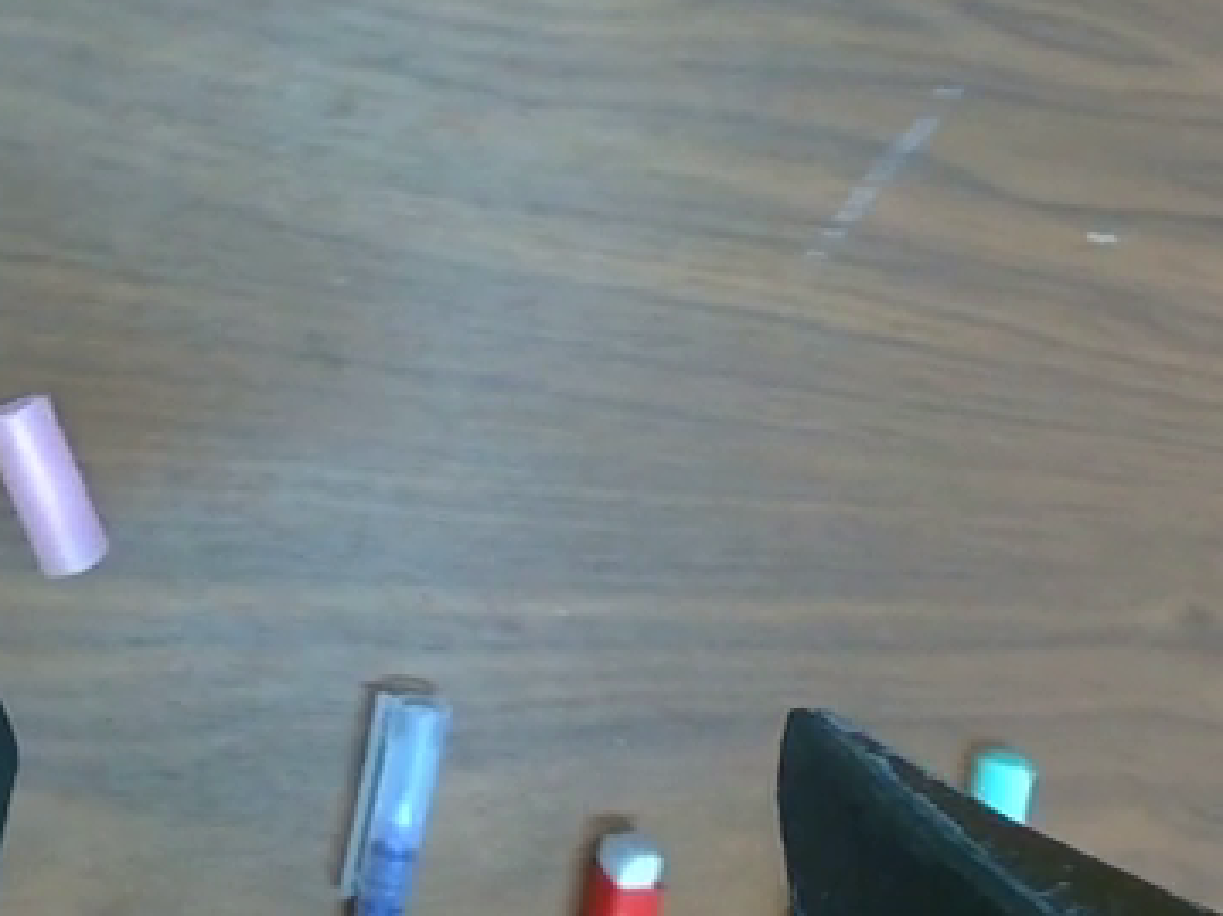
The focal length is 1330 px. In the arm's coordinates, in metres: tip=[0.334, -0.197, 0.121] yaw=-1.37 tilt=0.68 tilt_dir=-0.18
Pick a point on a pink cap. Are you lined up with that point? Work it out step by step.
Pink cap: pixel (25, 444)
Where the gripper would land if lowered vertically: (241, 533)
Offset right in the picture ≈ -0.038 m
Offset up in the picture ≈ 0.020 m
Picture right, in the arm's axes = (cos(yaw), sin(yaw)) = (cos(-1.37), sin(-1.37)) = (0.199, -0.980)
Picture up, in the arm's axes = (-sin(yaw), cos(yaw)) = (0.980, 0.199)
Move = offset right × picture right + offset up × picture up = -0.038 × (0.199, -0.980) + 0.020 × (0.980, 0.199) = (0.012, 0.041) m
Target = tip + move = (0.334, -0.197) + (0.012, 0.041) = (0.346, -0.156) m
Distance to move = √(0.012² + 0.041²) = 0.043 m
Lined up (within 0.02 m)? 0.043 ≥ 0.02, so no
